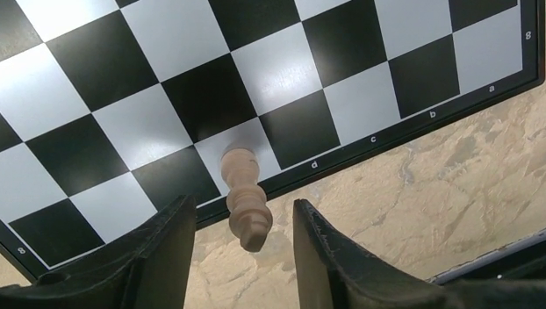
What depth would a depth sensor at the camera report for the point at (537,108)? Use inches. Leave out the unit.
8.7

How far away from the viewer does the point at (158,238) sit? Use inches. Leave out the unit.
3.8

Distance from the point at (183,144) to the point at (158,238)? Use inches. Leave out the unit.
3.1

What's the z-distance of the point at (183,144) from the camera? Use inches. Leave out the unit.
6.7

